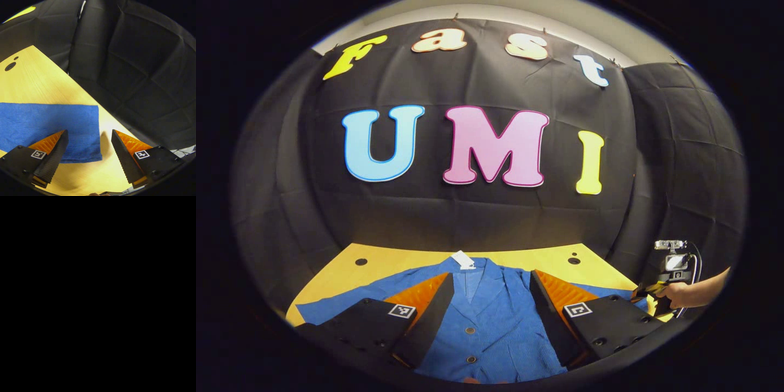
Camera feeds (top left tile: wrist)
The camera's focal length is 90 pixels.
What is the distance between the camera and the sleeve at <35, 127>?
0.114 m from the camera.
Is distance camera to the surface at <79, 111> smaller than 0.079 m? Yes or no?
no
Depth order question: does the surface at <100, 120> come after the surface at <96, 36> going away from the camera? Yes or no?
no
